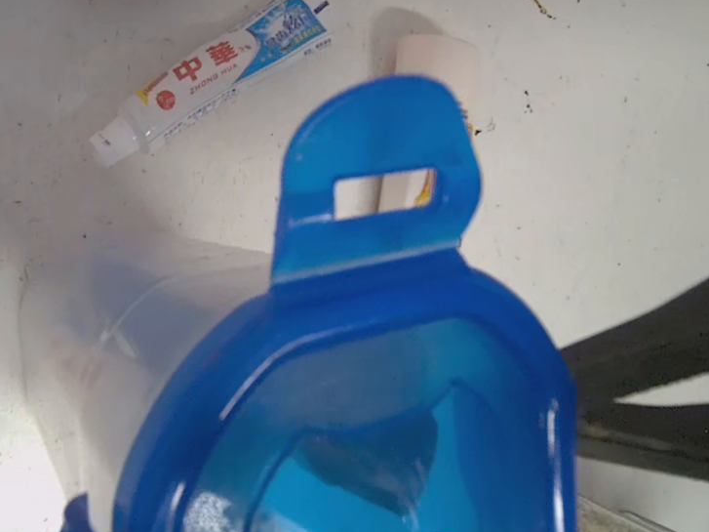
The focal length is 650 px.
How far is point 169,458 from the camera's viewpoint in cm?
8.5

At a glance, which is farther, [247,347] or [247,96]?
[247,96]

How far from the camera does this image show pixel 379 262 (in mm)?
104

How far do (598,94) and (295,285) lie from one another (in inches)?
11.75

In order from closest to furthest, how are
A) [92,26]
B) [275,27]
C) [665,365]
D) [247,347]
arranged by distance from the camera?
[247,347] → [665,365] → [92,26] → [275,27]

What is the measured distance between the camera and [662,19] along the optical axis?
0.379 meters

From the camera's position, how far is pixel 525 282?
33.4cm

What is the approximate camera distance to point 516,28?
0.317m

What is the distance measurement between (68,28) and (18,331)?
0.095m

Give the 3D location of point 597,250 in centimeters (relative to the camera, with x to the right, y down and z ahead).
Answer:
(11.5, -1.1, 36.3)

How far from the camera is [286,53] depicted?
22.9 centimetres

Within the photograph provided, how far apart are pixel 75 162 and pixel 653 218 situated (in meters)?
0.306

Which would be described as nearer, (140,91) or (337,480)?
(337,480)

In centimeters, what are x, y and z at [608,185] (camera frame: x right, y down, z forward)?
(12.2, -4.1, 36.4)

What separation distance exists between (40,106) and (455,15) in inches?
7.27

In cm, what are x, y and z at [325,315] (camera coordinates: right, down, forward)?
(-0.5, 0.6, 9.7)

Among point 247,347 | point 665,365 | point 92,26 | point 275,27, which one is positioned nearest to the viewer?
point 247,347

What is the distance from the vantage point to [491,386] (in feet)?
0.397

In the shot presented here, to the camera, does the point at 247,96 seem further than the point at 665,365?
Yes

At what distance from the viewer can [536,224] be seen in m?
0.336

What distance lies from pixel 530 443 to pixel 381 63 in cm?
18.3

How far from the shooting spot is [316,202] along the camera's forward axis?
0.093m
